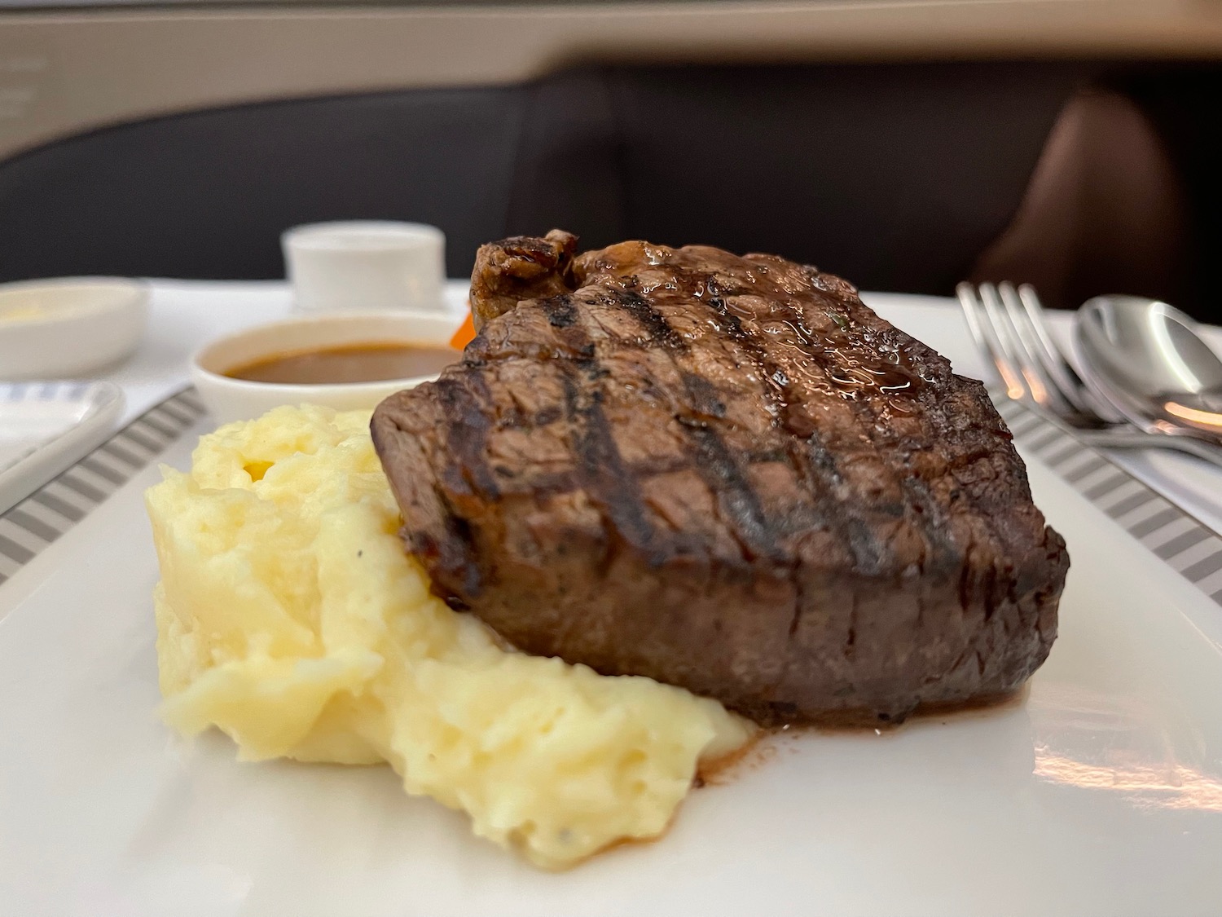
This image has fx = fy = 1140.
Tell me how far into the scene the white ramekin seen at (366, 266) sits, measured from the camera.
32.6 centimeters
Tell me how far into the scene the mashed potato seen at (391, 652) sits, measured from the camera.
16.6 centimeters
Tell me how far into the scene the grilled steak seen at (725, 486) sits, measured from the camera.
16.8 centimeters
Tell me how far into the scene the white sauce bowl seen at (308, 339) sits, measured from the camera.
27.4 centimeters
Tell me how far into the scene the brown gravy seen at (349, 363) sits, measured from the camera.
27.0 centimeters
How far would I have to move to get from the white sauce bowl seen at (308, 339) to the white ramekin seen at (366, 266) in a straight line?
5.8 centimeters
